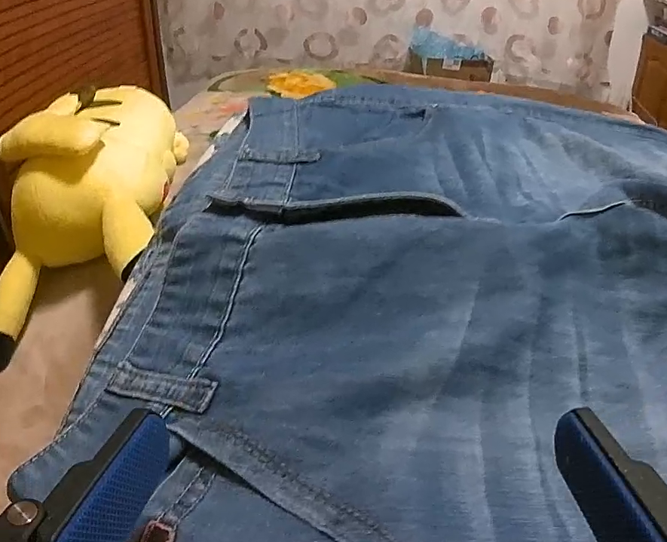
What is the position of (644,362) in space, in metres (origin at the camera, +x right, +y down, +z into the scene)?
(0.149, 0.043, 0.185)

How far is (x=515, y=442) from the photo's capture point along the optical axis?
0.529 feet

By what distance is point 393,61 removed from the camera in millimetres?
1946

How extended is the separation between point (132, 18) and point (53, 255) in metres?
0.75

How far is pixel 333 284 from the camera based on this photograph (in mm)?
205

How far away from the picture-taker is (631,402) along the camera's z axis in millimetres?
172

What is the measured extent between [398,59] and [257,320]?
2.02 meters

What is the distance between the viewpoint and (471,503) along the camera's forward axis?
0.14 meters

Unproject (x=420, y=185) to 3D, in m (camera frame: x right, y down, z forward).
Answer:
(0.058, -0.058, 0.307)

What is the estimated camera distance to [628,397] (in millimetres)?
174

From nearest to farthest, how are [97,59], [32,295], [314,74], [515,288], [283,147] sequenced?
1. [515,288]
2. [283,147]
3. [32,295]
4. [97,59]
5. [314,74]

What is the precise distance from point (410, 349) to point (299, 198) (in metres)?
0.13

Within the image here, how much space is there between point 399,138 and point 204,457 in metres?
0.29

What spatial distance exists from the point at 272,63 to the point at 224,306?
6.649 feet

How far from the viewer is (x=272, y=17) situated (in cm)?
184.0

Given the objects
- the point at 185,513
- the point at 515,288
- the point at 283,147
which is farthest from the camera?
the point at 283,147

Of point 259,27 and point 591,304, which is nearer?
point 591,304

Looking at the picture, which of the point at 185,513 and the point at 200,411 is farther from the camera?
the point at 200,411

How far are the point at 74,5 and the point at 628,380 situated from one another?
3.385 ft

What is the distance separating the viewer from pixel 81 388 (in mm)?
189

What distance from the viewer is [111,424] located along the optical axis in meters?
0.17

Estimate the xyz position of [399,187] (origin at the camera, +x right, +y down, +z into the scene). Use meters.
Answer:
(0.043, -0.055, 0.303)

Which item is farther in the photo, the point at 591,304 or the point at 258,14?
the point at 258,14
